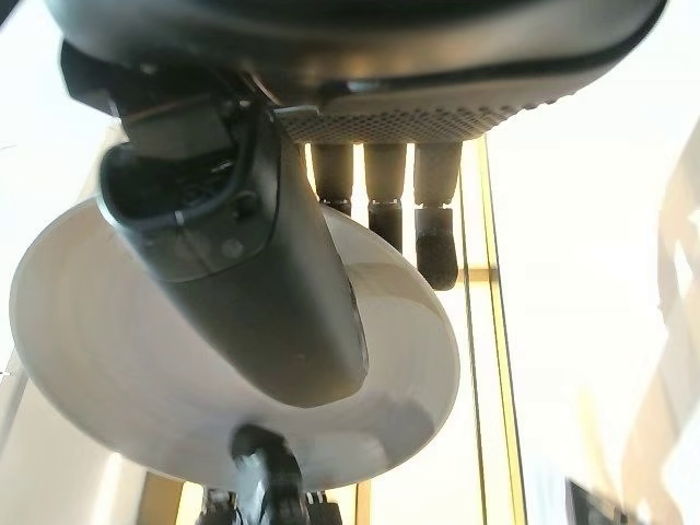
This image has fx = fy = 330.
<question>I want the one farther from the camera, the spot at pixel (325, 438) or the spot at pixel (186, 219).</question>
<answer>spot at pixel (325, 438)</answer>
<question>Work out how much farther the spot at pixel (382, 438) lies from the camera than the spot at pixel (329, 322) does. (in centimeters)</question>
<answer>8.7</answer>
<question>Could you estimate how far the spot at pixel (51, 395) is from the camera? (in centimeters)</question>
<answer>13.4</answer>
<question>How far would I have to move to get from the spot at pixel (221, 160) to the spot at pixel (325, 438) in a straight line? (in centimeters)</question>
<answer>15.8</answer>
<question>Guess how far the spot at pixel (221, 160) is from the lens. (in centimeters)</question>
<answer>5.2</answer>
<question>What is the depth value of the spot at pixel (60, 312)? (in centimeters)</question>
<answer>12.7</answer>
<question>What's the 3D distance the spot at pixel (186, 219) to the spot at pixel (51, 395)? (in centimeters)</question>
<answer>14.0</answer>
<question>Please compute the straight-line distance between the spot at pixel (329, 322) and the spot at pixel (382, 438). (in centimeters)</question>
<answer>11.4</answer>
